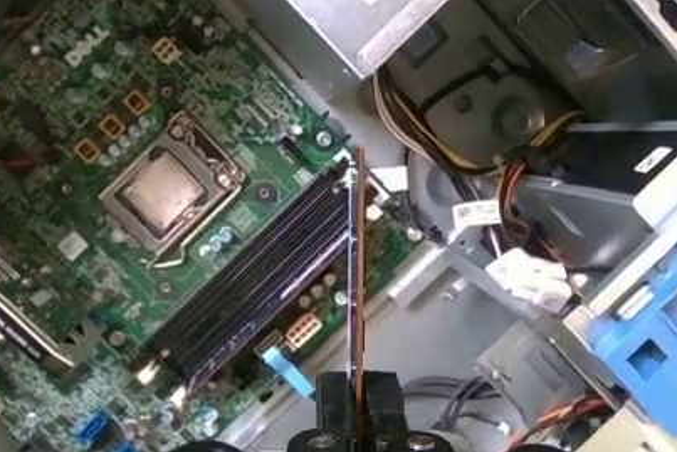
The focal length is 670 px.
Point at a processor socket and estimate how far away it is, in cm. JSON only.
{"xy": [185, 178], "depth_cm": 35.4}
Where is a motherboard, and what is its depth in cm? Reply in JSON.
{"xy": [113, 224], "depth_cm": 35.7}
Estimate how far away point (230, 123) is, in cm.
35.7
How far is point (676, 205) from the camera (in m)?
0.223
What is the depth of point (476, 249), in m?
0.374
